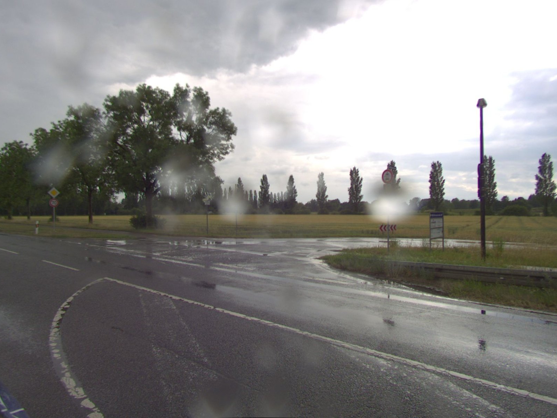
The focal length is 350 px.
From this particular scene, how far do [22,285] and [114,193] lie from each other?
31.8 metres

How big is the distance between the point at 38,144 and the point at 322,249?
3763cm

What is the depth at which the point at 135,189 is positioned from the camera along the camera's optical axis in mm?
30331

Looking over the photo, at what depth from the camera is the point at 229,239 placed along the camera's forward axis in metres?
23.1

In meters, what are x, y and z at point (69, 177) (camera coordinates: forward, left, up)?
(41.01, 25.33, 3.72)

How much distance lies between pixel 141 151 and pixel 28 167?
96.8ft

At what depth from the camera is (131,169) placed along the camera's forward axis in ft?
83.3

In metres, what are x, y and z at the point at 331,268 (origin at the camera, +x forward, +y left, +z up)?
(10.40, -1.56, -1.70)

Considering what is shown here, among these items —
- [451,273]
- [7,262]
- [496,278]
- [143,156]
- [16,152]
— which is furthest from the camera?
[16,152]

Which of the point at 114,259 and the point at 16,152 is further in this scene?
the point at 16,152

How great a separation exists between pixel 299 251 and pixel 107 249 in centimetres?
873

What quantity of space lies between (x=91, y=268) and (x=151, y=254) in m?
4.23

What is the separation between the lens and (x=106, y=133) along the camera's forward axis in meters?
33.5

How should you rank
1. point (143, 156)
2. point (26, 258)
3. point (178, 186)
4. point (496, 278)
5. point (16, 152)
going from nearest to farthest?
1. point (496, 278)
2. point (26, 258)
3. point (143, 156)
4. point (178, 186)
5. point (16, 152)

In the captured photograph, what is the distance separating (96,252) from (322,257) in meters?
8.94

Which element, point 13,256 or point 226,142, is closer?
point 13,256

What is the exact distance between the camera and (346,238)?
25980mm

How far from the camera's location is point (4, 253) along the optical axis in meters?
12.9

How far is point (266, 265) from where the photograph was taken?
1060cm

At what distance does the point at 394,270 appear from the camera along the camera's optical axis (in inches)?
362

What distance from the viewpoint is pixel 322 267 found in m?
10.4

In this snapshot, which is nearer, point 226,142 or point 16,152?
point 226,142

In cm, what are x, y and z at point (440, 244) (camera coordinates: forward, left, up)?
(1680, -767, -164)
